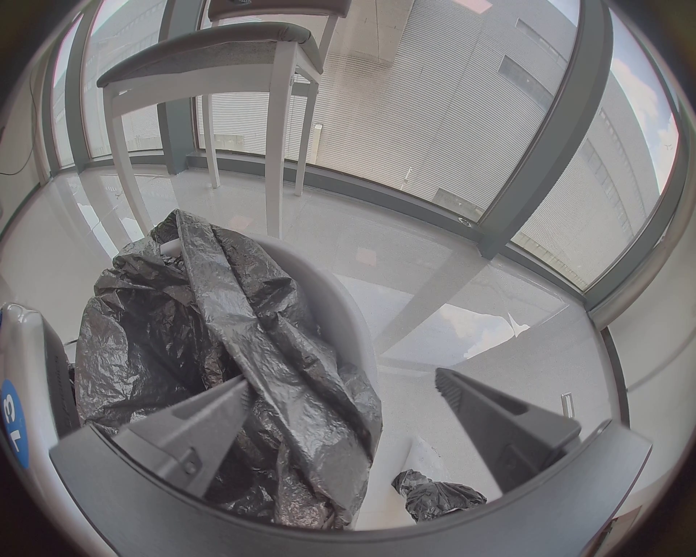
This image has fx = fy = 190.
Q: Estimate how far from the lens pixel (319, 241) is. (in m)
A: I'd estimate 0.525 m.
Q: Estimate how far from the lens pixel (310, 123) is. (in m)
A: I'd estimate 0.458 m.
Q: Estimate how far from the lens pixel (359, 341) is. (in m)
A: I'd estimate 0.115 m.
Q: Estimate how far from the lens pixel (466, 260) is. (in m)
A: I'd estimate 0.673 m.
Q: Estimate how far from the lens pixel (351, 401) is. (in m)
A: I'd estimate 0.086 m.
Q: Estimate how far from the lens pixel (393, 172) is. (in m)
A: I'd estimate 0.713 m.
